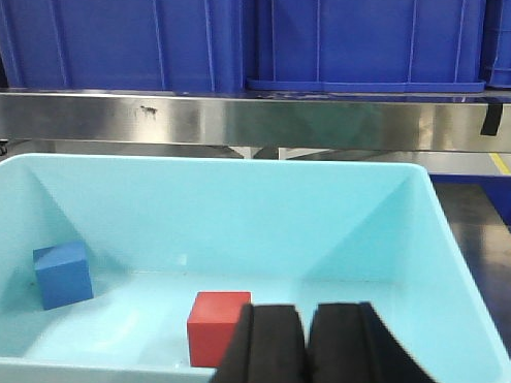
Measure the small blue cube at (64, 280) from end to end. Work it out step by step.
Real size: about 4.6 cm
Edge pixels: (57, 245), (69, 304)
Apparent size = sqrt((69 - 57)^2 + (304 - 245)^2) = 60 px
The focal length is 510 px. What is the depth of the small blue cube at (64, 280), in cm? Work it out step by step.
Distance from the camera = focal length * real size / apparent size = 510 * 4.6 / 60 = 39.1 cm
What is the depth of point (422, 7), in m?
0.724
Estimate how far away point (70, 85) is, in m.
0.691
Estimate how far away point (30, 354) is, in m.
0.333
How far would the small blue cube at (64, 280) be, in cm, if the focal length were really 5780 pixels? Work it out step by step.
Distance from the camera = focal length * real size / apparent size = 5780 * 4.6 / 60 = 443.1 cm
